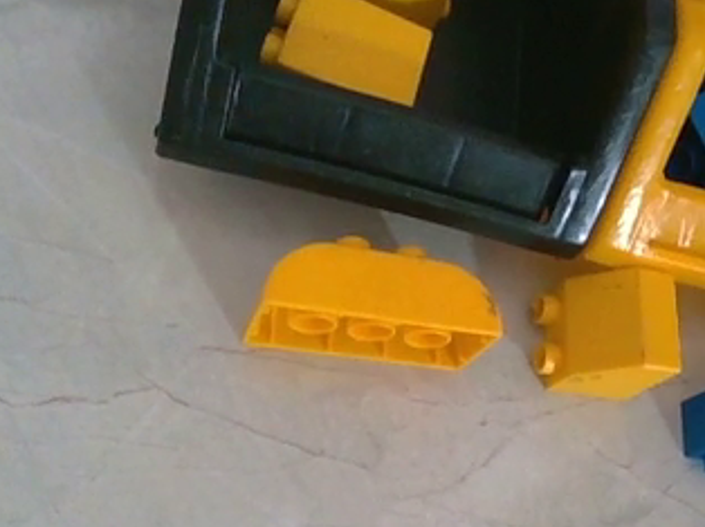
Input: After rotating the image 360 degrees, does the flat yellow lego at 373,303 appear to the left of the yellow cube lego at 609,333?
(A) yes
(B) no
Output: A
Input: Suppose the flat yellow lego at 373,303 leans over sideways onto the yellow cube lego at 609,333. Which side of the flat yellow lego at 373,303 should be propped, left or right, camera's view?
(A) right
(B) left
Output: A
